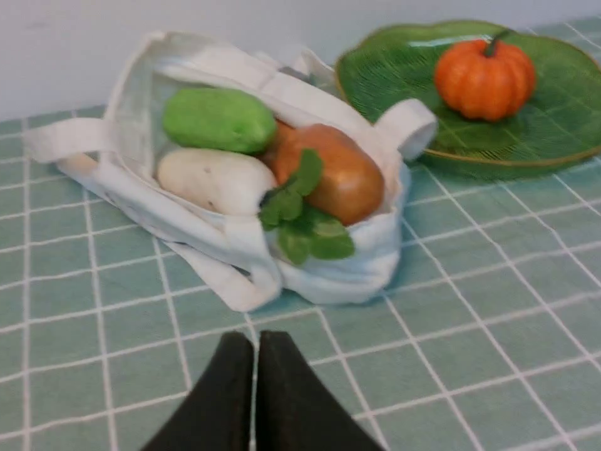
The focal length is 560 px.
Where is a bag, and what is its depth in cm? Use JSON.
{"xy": [223, 243], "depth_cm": 36.8}
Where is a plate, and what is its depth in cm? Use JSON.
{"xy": [565, 127], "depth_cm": 51.6}
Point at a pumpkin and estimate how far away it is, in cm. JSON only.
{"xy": [484, 77], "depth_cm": 49.9}
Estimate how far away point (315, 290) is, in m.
0.366
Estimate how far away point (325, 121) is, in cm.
42.4
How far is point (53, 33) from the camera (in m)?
0.527
